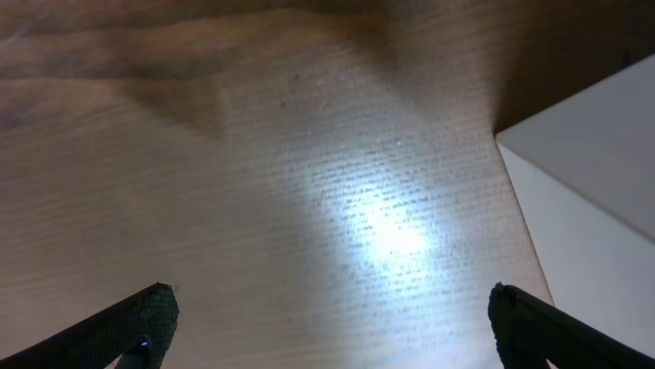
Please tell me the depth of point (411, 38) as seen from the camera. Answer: Its depth is about 127 millimeters.
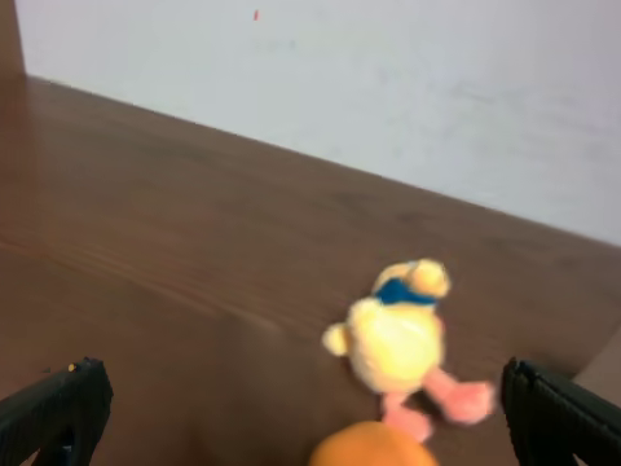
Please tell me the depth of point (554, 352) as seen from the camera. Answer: Its depth is about 388 millimeters.
